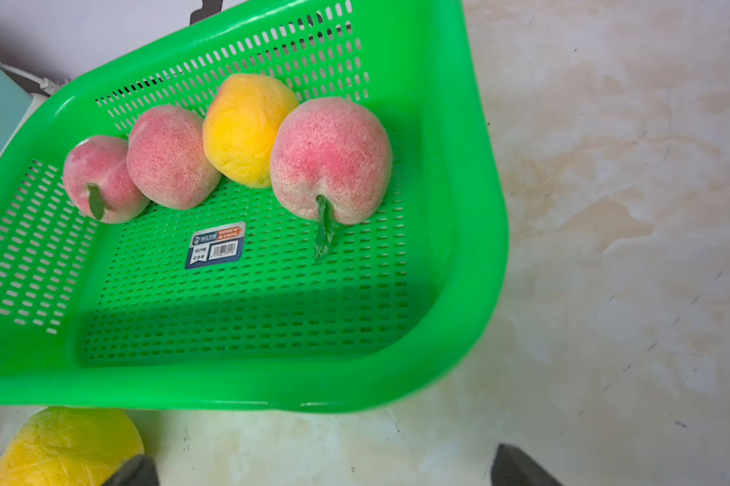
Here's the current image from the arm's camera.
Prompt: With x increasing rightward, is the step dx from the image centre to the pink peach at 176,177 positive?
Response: no

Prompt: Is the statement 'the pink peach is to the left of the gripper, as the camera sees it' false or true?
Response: true

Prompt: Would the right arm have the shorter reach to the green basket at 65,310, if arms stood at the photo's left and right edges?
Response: no

